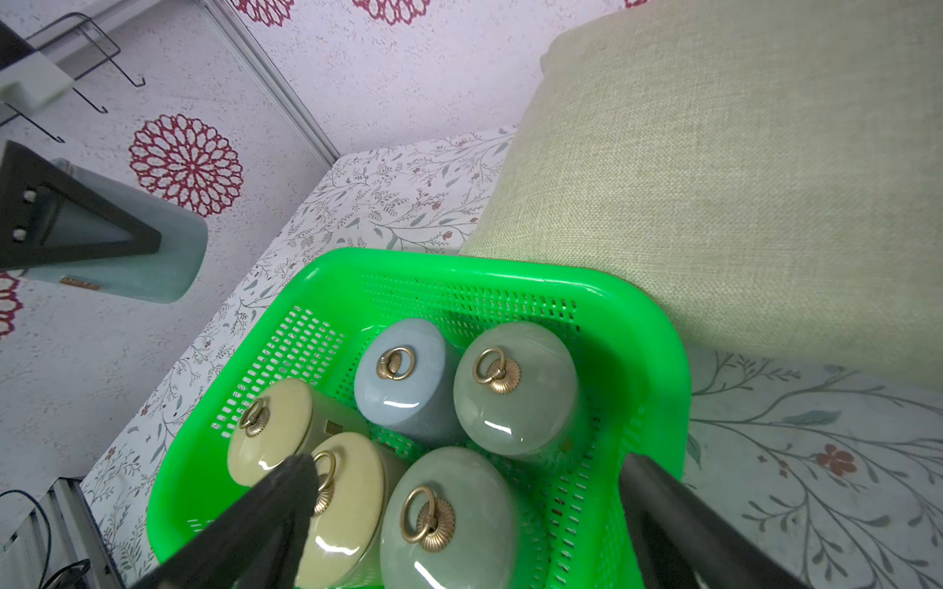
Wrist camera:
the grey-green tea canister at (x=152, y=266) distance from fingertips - 0.265 m
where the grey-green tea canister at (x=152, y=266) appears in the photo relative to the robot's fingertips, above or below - above
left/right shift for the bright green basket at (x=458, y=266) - left 0.009 m
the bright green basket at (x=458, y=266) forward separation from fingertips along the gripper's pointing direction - 0.188 m
